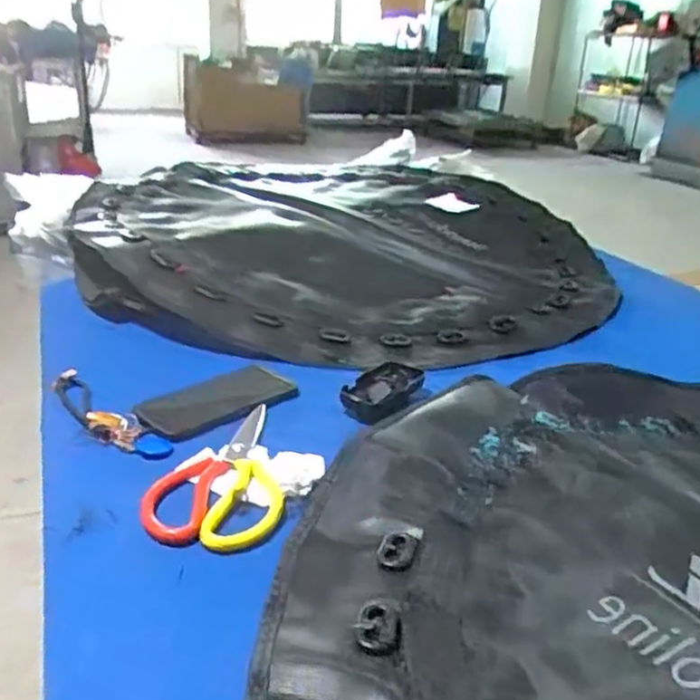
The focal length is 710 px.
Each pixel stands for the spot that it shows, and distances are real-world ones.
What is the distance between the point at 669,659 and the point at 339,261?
0.77m

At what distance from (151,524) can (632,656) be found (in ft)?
1.12

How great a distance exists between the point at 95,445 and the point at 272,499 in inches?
7.38

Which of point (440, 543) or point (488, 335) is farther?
point (488, 335)

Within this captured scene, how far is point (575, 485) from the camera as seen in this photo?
591 mm

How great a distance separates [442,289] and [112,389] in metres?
0.52

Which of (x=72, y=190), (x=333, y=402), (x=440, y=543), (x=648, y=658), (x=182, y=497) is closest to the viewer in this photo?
(x=648, y=658)

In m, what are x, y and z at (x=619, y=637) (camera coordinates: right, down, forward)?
(0.167, 0.178, 0.447)

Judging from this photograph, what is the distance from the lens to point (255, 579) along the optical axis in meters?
0.51

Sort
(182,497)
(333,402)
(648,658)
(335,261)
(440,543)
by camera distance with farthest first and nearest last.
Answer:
(335,261)
(333,402)
(182,497)
(440,543)
(648,658)

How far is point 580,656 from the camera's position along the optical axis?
0.43m

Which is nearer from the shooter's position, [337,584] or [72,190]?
[337,584]

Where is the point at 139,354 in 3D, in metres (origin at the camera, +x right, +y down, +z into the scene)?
(-0.300, 0.006, 1.005)

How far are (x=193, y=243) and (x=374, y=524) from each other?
0.57 metres

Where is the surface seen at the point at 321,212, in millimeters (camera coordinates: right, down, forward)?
(-53, -249, 1287)

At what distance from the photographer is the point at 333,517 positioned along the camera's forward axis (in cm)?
57.1

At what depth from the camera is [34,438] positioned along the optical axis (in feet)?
7.97

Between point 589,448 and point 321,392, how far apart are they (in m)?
0.29

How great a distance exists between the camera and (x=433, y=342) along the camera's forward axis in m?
0.94

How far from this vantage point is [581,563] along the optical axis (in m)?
0.51

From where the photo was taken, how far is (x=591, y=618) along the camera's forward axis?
0.47 m

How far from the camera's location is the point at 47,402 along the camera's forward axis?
2.385 feet

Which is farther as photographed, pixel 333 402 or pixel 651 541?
pixel 333 402
